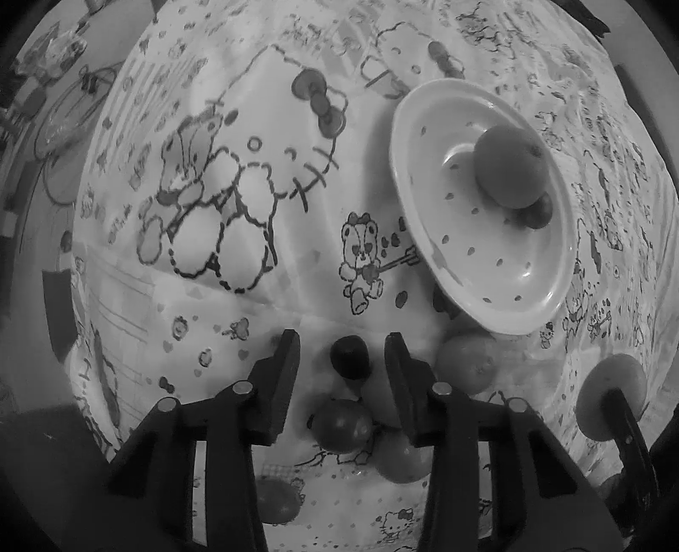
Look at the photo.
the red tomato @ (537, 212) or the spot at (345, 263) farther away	red tomato @ (537, 212)
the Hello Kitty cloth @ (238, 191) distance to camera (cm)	10.9
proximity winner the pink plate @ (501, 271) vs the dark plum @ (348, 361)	dark plum
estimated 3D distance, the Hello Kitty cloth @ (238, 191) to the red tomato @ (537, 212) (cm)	21.2
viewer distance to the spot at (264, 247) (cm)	11.5
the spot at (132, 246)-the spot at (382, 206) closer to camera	spot at (132, 246)
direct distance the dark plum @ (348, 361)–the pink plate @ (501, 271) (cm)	13.6
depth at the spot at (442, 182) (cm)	16.5
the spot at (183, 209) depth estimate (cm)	10.4
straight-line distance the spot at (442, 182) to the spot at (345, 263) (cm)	9.6
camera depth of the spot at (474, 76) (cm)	17.6
